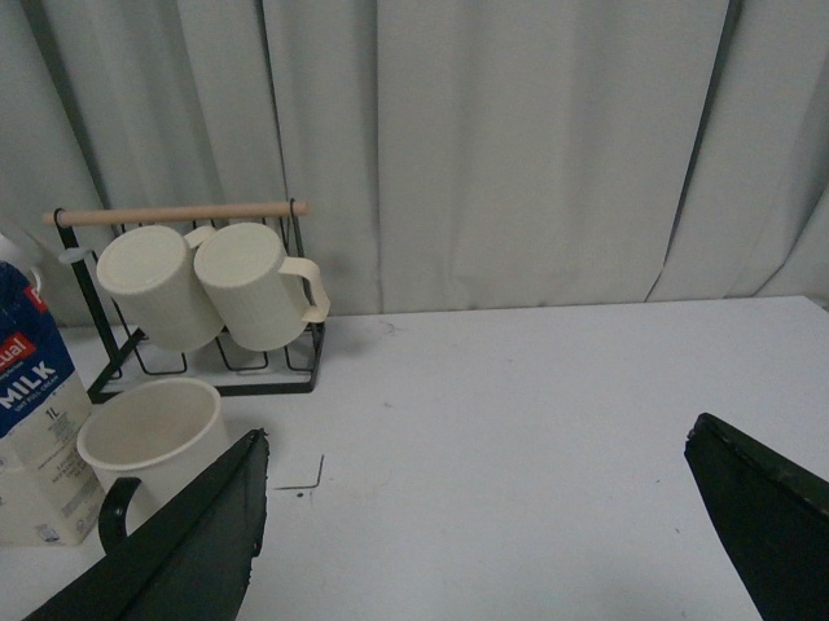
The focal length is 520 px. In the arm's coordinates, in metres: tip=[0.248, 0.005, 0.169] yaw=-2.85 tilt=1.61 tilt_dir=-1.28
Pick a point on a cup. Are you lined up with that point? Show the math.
Cup: pixel (149, 434)
Where the gripper would land if lowered vertically: below the image
Error right in the image ≈ -0.228 m
Error up in the image ≈ 0.242 m
Image right, in the arm's axes = (cos(yaw), sin(yaw)) = (cos(-2.85), sin(-2.85)) = (-0.958, -0.287)
Image up, in the arm's axes = (-sin(yaw), cos(yaw)) = (0.287, -0.958)
Move = error right × image right + error up × image up = -0.228 × (-0.958, -0.287) + 0.242 × (0.287, -0.958) = (0.288, -0.166) m
New position = tip + move = (0.248, 0.005) + (0.288, -0.166) = (0.536, -0.161) m
Length of the move = √(0.288² + (-0.166)²) = 0.332 m
Lined up (within 0.02 m)? 0.332 ≥ 0.02, so no
